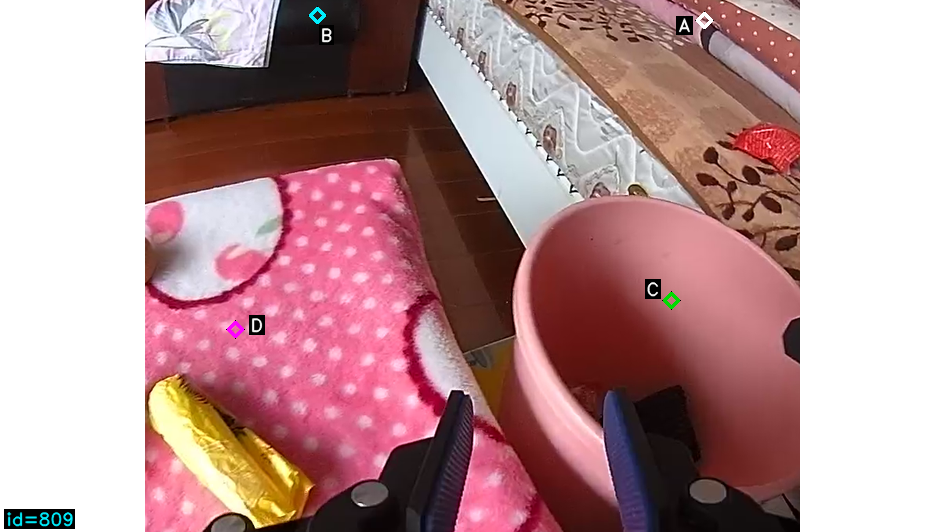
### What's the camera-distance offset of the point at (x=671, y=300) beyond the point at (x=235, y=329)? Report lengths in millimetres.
132

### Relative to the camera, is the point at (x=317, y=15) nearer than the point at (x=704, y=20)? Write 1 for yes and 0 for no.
0

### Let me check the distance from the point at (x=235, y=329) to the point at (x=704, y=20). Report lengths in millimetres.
842

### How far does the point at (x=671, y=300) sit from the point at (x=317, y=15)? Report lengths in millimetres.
1146

